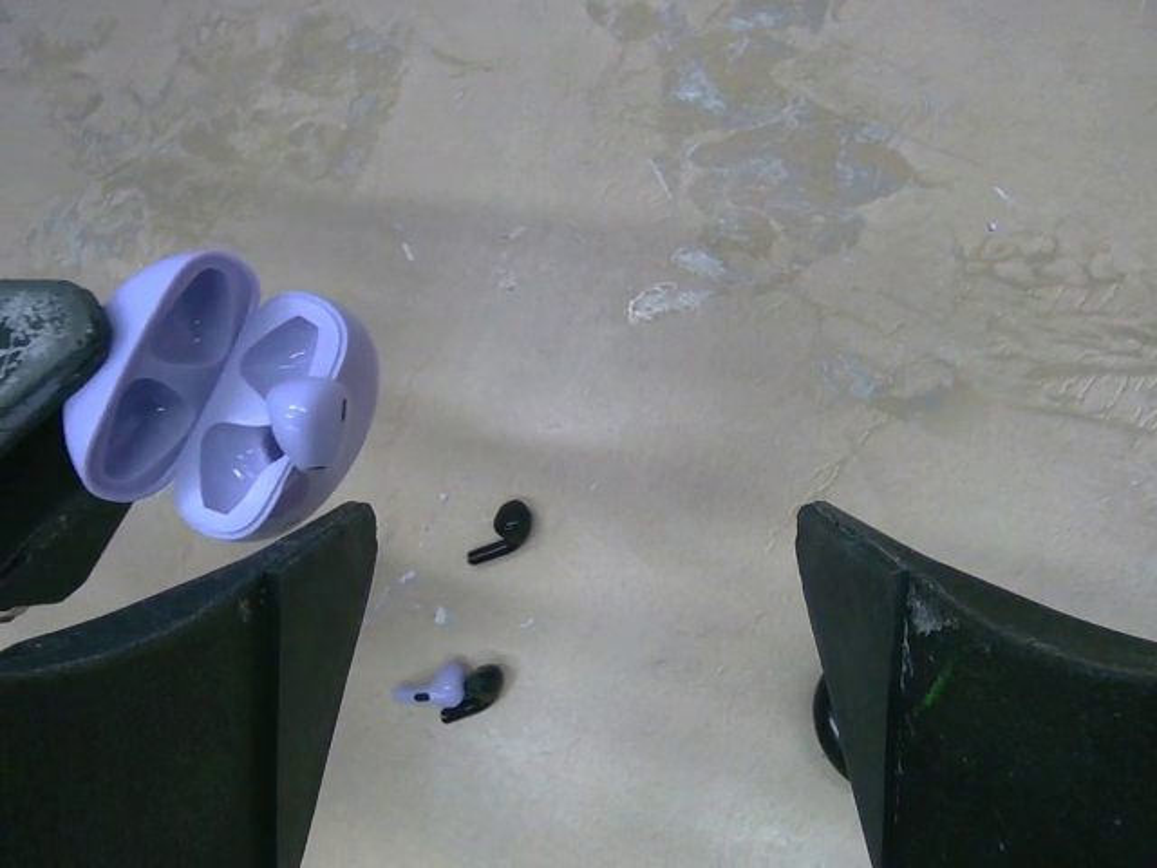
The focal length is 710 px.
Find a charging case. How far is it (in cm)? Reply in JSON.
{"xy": [170, 411], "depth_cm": 12.8}
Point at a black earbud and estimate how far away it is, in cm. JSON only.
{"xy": [512, 523], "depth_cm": 27.3}
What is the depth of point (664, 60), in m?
0.291
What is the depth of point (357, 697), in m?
0.293
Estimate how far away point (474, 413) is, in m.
0.294
